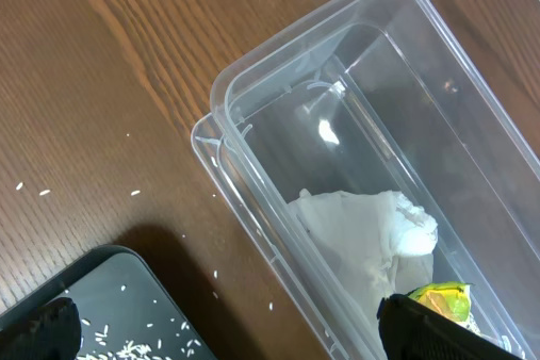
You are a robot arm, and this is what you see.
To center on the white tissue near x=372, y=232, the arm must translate right.
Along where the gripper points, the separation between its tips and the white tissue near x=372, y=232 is six inches.
